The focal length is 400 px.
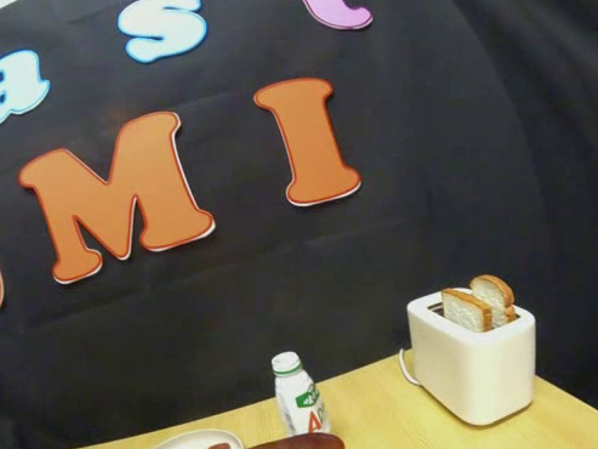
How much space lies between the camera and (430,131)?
853 millimetres

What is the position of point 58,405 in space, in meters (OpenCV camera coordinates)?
(-0.591, 0.472, 0.716)

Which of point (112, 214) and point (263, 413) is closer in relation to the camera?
point (263, 413)

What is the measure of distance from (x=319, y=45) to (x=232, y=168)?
0.399 m

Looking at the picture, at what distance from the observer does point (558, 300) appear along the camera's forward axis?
2.824 ft

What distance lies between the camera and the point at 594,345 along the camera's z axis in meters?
0.724

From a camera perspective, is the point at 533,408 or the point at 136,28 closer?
the point at 533,408

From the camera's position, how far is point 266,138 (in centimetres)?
79.3

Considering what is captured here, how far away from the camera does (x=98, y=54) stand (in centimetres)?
72.5

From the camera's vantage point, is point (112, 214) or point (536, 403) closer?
point (536, 403)

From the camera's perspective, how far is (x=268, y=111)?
79.5 cm

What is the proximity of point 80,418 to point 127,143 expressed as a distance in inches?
29.15

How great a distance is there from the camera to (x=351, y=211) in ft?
2.695

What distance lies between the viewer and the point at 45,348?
71.1 cm

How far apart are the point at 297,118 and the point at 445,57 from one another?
1.484 ft

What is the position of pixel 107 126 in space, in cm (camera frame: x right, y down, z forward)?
(-38.9, -25.6, 73.0)

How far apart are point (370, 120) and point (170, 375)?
2.549ft
